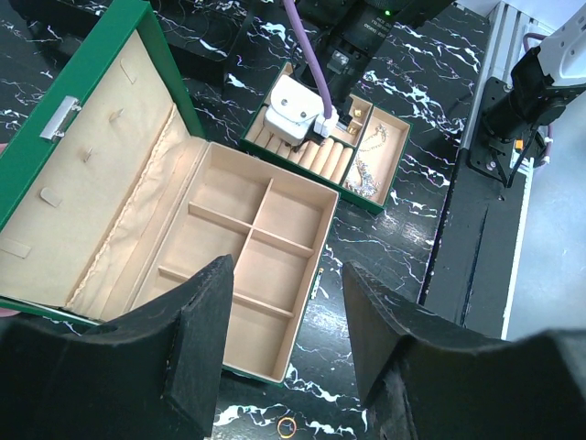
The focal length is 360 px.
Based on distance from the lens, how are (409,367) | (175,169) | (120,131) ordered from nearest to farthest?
1. (409,367)
2. (120,131)
3. (175,169)

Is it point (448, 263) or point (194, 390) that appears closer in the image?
point (194, 390)

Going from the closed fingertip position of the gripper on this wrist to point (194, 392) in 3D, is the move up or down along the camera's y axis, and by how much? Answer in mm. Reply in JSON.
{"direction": "down", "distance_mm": 25}

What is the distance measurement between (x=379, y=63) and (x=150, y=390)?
0.630 metres

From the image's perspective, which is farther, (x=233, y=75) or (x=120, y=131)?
(x=233, y=75)

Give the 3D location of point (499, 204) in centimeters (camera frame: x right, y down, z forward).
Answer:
(32.0, -2.9, 55.3)

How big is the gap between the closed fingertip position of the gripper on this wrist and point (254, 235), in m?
0.295

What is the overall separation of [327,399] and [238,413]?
103 mm

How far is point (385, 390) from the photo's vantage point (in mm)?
81

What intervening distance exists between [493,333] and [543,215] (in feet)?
0.732

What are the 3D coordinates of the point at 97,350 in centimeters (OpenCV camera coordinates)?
(-2.6, 1.7, 4.7)

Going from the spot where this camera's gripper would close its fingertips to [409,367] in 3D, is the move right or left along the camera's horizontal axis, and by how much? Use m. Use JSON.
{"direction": "right", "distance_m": 0.023}

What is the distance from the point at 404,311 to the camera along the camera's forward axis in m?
0.091

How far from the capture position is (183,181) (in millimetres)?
395

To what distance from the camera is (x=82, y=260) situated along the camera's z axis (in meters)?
0.298

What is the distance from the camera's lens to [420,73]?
1.990 ft

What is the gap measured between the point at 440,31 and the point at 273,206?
481 mm

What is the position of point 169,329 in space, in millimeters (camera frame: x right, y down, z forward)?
(-26, 22, 75)

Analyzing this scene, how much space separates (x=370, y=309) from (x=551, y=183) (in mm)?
651

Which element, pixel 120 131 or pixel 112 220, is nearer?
pixel 120 131

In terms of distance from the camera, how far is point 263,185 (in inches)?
18.61

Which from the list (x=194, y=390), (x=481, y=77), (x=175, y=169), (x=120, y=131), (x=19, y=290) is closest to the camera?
(x=194, y=390)

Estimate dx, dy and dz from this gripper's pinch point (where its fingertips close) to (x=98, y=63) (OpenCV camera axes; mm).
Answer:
(-131, -128, 91)

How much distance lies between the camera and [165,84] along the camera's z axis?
34.2cm

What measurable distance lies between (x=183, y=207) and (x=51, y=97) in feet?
0.634

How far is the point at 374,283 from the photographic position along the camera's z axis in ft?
0.371

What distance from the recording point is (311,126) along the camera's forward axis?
12.65 inches
